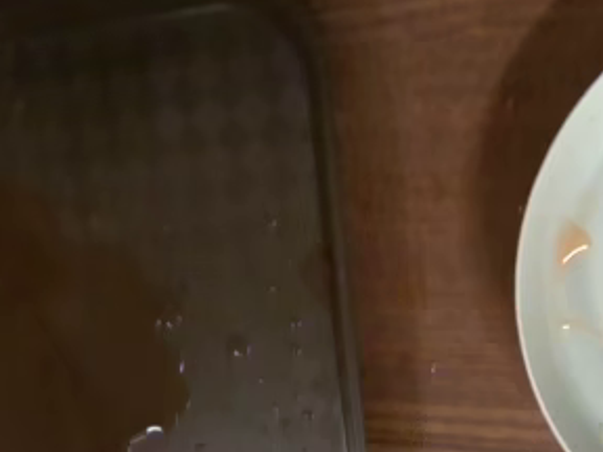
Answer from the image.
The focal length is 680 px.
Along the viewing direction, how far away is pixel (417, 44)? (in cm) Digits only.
24.8
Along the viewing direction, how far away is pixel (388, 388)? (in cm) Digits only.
25.9
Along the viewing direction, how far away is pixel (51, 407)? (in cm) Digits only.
32.2
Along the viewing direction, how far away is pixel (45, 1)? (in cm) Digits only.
30.6
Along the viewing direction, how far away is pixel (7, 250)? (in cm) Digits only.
32.4
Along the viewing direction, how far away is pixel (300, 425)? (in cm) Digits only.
27.3
